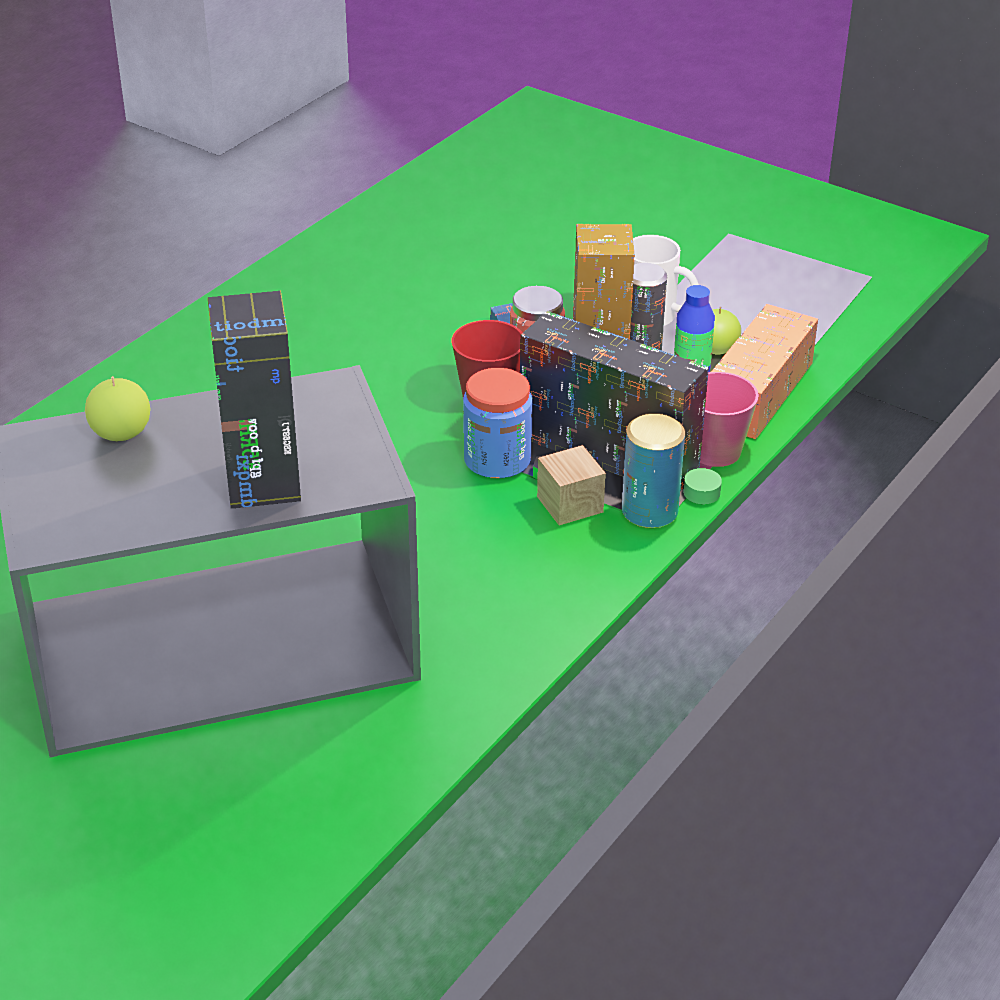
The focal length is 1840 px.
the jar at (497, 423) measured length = 0.13 metres
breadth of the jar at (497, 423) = 0.08 metres
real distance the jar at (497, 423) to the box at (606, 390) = 0.13 metres
